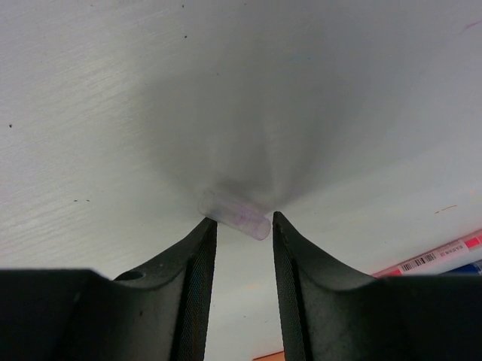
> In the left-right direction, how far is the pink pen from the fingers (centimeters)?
16cm right
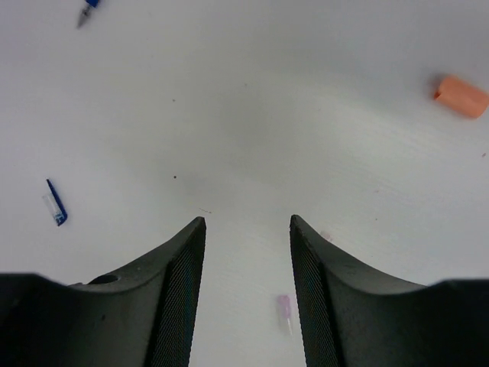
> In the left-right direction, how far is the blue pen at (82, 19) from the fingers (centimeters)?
16cm left
